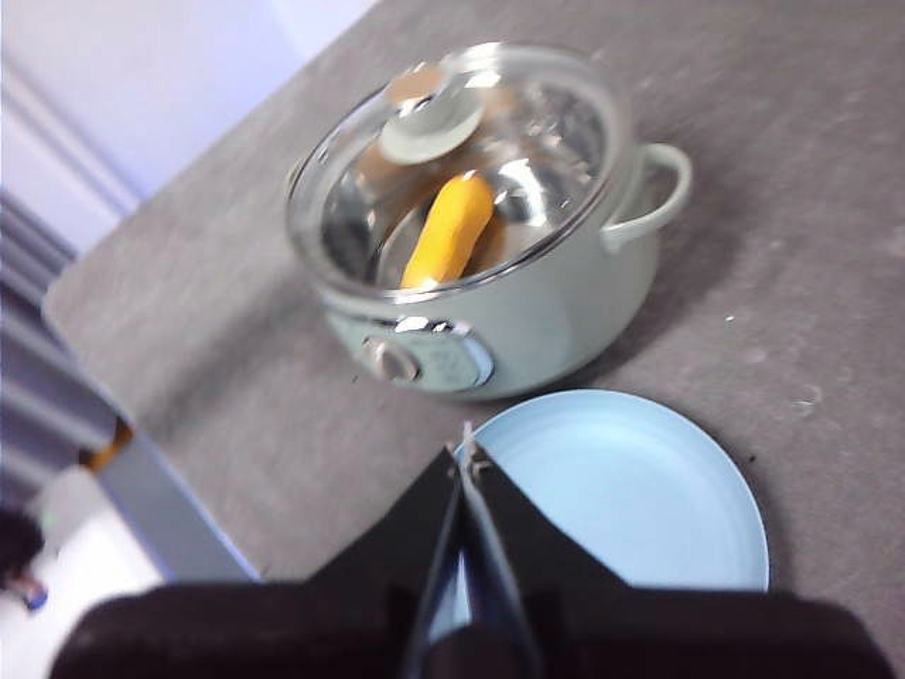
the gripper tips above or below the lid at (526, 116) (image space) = below
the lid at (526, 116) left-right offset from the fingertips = right by 4.8 centimeters
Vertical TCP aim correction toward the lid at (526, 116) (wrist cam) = up
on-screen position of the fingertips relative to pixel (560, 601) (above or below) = above
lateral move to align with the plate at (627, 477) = right by 10.1 centimeters
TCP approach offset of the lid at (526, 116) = 39.1 centimeters
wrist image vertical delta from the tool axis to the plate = down by 14.9 centimeters
